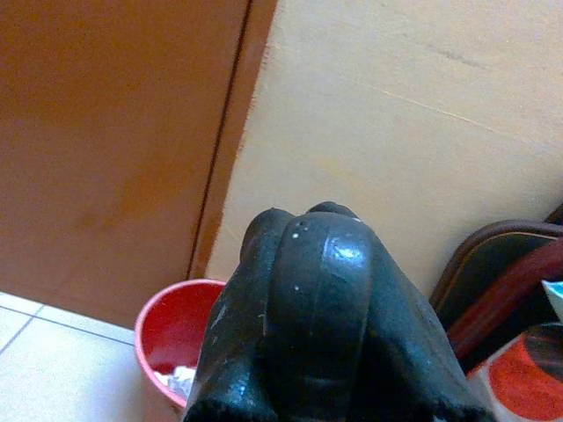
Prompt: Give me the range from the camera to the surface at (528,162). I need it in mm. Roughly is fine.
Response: 545

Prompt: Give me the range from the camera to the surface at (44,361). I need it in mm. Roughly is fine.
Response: 793

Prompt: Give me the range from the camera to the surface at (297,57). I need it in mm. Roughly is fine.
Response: 506

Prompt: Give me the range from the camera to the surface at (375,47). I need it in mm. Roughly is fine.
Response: 486

